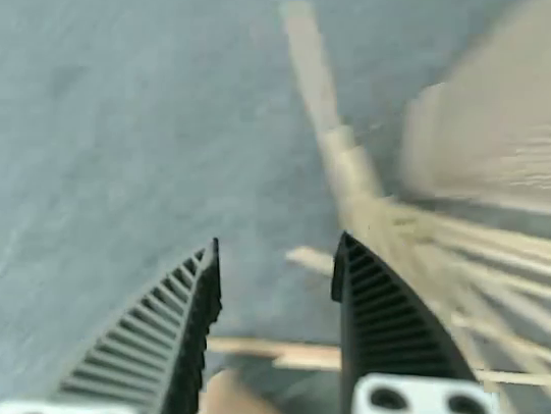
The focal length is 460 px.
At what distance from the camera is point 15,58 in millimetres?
263

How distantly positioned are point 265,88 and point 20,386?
211 mm

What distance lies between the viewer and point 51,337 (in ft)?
0.812

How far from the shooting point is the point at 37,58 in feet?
0.862

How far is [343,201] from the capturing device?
0.835ft

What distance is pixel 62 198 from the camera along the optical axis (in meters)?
0.254

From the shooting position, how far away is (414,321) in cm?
10.0

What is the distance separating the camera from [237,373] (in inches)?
9.61

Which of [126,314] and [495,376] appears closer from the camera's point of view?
[126,314]

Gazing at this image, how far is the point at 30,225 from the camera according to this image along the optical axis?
252mm

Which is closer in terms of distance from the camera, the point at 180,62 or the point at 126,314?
the point at 126,314

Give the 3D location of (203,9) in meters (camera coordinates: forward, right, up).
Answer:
(0.273, -0.043, 0.118)

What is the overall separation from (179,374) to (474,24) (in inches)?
10.06

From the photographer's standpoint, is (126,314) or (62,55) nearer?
(126,314)

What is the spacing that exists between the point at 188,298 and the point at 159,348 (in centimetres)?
1.8

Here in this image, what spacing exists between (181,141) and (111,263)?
7.8 cm

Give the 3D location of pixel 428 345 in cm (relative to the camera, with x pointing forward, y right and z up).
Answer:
(9.2, 3.0, -2.7)

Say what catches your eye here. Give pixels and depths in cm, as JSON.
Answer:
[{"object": "chopsticks", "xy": [353, 171], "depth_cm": 25.6}]
